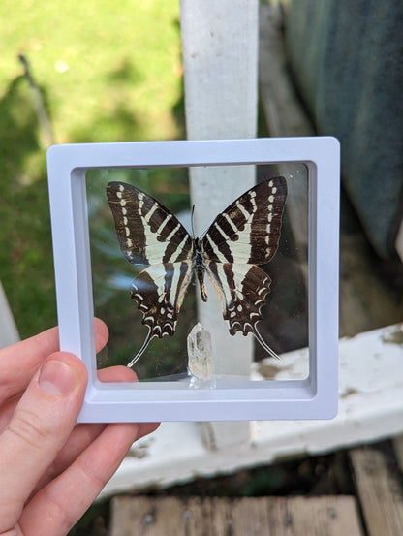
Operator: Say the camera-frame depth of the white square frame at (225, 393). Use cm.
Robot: About 28cm
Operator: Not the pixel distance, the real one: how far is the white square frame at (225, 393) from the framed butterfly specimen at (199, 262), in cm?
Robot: About 5cm
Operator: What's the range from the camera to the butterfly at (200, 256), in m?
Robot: About 0.28m
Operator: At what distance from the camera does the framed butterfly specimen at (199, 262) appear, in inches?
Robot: About 11in
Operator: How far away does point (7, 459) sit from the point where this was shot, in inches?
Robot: About 11in
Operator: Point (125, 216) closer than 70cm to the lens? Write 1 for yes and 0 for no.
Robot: 1
